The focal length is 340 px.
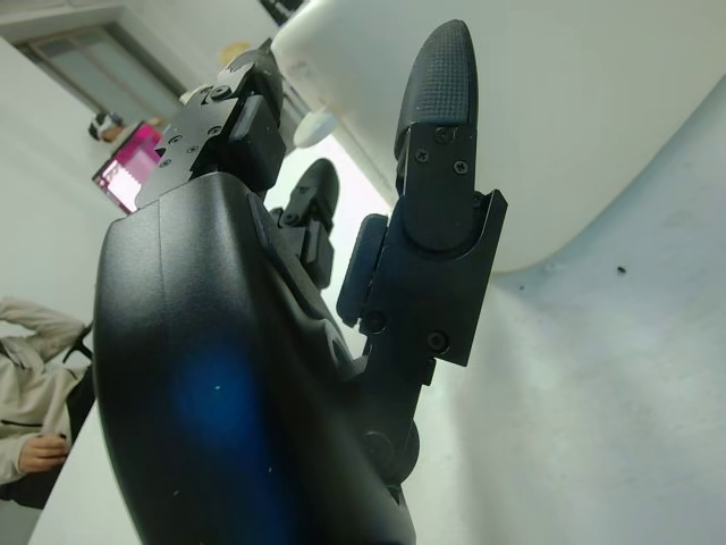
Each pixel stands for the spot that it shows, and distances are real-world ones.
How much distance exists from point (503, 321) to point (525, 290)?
0.020m

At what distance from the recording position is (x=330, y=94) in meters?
0.142

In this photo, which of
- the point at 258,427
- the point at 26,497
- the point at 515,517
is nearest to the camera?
the point at 258,427

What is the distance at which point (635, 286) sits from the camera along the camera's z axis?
14.1 cm

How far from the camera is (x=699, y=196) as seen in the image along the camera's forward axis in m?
0.144

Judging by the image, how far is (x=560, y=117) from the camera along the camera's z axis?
0.145m

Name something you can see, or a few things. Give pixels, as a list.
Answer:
- person [28, 386]

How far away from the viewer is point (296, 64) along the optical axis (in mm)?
138

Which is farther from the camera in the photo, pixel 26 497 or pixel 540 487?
pixel 26 497

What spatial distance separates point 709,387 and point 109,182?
142.8 centimetres

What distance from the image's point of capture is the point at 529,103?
0.462ft

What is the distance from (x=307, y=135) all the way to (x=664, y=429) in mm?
174

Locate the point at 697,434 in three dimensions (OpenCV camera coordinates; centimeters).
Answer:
(10.9, 5.4, 10.3)

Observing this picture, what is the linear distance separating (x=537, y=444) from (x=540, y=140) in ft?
0.415

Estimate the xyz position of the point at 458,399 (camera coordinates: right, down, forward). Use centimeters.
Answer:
(5.1, 6.5, 16.2)

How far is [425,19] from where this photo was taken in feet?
0.406

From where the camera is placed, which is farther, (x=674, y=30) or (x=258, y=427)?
(x=674, y=30)

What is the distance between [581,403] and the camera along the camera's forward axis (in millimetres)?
130
